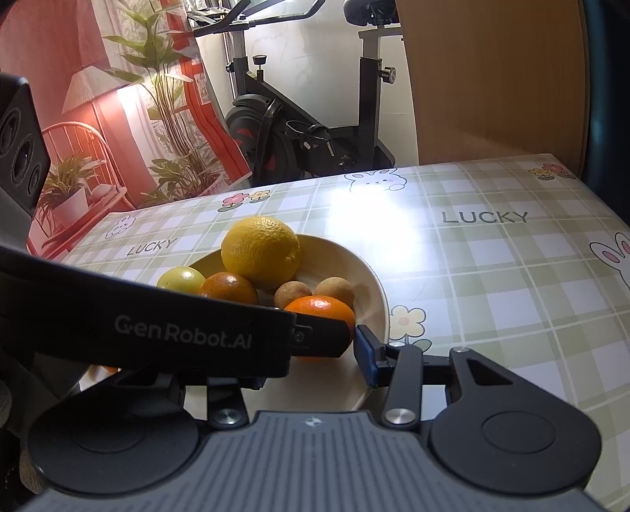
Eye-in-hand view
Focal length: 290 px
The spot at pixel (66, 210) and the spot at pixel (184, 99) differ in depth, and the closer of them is the spot at pixel (66, 210).
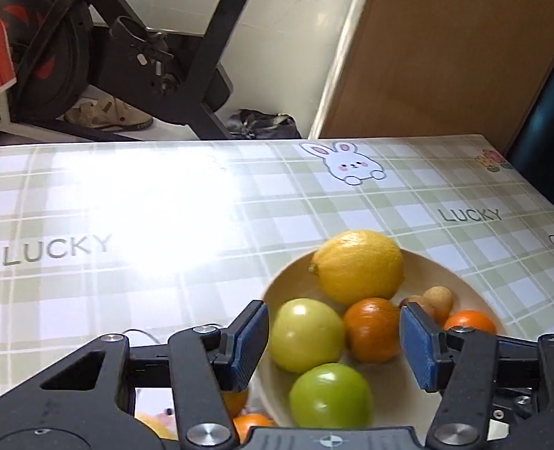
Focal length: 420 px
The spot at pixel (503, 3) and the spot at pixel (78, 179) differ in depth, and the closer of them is the spot at pixel (78, 179).
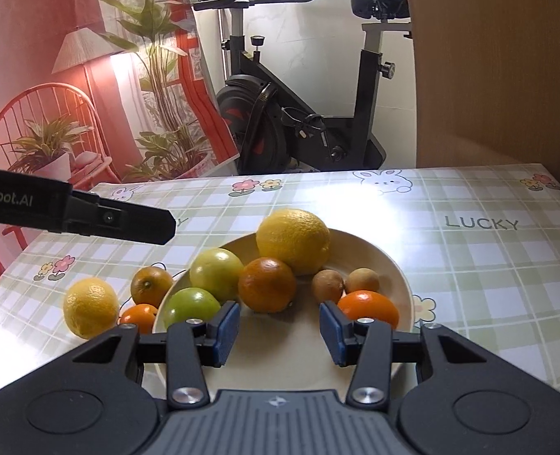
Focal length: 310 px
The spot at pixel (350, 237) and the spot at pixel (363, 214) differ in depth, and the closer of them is the spot at pixel (350, 237).
